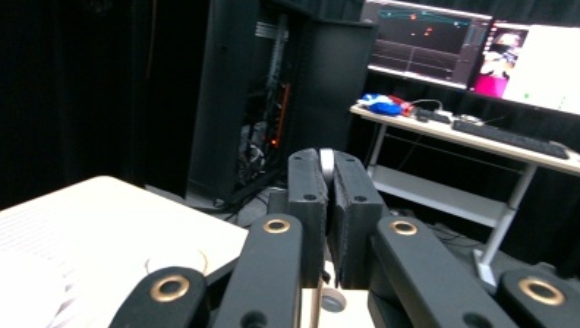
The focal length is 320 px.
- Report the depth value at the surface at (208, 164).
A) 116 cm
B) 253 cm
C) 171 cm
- C)
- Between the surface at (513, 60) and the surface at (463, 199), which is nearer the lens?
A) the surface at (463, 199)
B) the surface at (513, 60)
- B)
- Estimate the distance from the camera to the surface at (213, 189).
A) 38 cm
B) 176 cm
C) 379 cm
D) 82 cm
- B)
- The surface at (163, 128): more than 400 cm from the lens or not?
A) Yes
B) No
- B)
